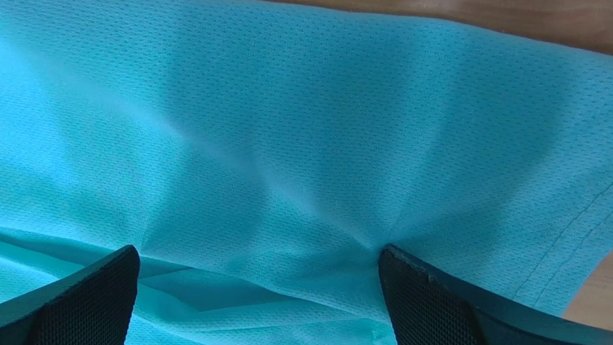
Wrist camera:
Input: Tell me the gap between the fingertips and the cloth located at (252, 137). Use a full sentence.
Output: Right now, the cloth is 4.4 cm from the gripper tips.
